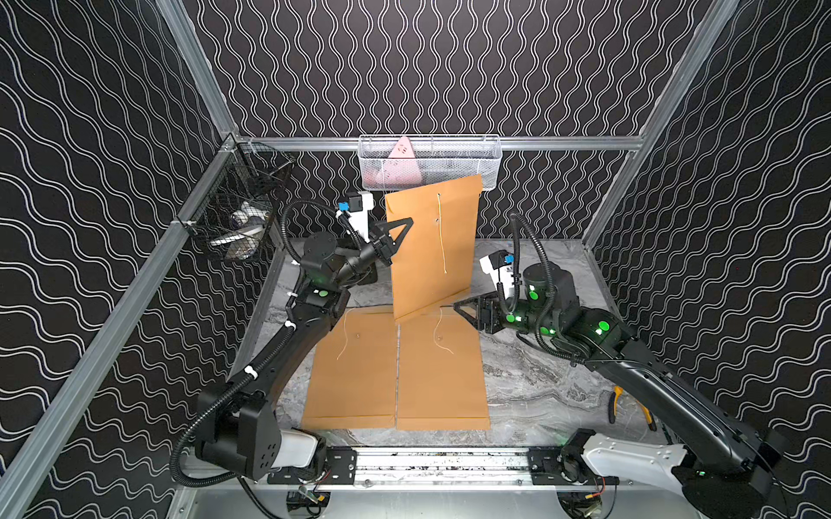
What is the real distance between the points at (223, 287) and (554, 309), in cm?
86.6
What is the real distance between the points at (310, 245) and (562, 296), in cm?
41.1
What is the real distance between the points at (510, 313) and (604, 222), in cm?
82.0
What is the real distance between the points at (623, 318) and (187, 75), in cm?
141.2
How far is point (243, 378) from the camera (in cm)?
43.8
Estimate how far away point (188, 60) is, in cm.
76.8
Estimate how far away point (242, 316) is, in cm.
102.5
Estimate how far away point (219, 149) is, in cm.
90.2
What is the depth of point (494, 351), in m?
0.95
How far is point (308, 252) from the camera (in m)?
0.54
